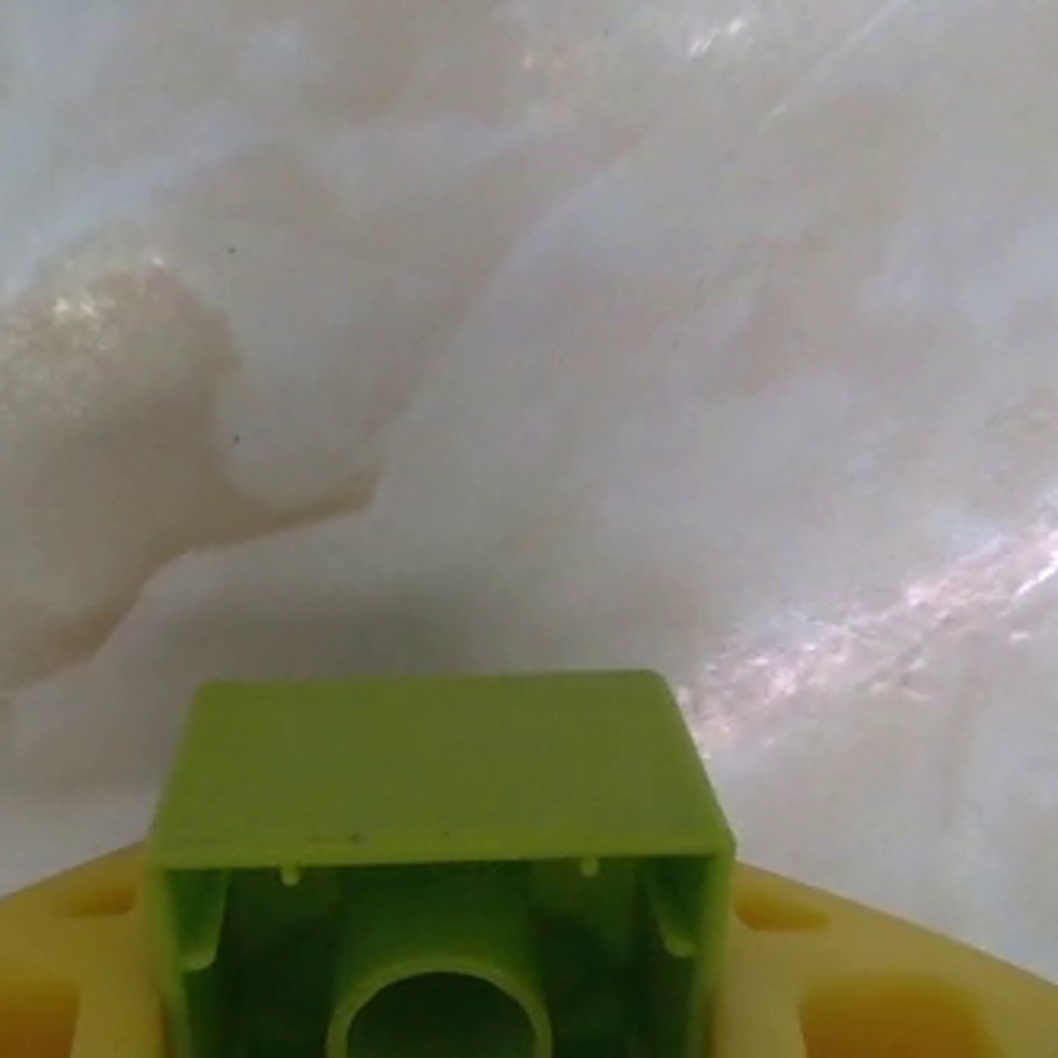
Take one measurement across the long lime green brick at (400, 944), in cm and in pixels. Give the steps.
True span ≈ 3.1 cm
Endpoints: (157, 944), (718, 944)
Span in pixels = 718 − 157 = 561 px
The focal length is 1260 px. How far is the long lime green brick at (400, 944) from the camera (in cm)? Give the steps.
Distance = focal length × true span / span in pixels = 1260 × 3.1 / 561 = 7.0 cm
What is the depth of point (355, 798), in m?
0.072
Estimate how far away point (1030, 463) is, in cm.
10.6
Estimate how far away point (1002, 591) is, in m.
0.109
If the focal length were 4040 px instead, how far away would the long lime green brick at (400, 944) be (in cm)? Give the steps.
Distance = focal length × true span / span in pixels = 4040 × 3.1 / 561 = 22.3 cm
